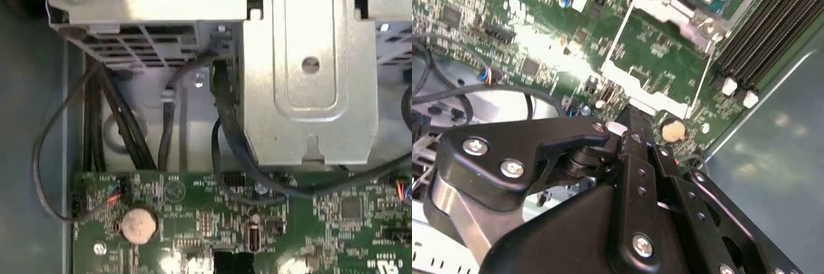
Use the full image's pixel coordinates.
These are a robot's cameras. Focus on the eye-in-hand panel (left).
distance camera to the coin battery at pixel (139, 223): 8.0 inches
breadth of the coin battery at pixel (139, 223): 0.8 inches
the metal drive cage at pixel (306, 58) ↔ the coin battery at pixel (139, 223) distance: 5.2 inches
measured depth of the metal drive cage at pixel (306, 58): 5.1 inches
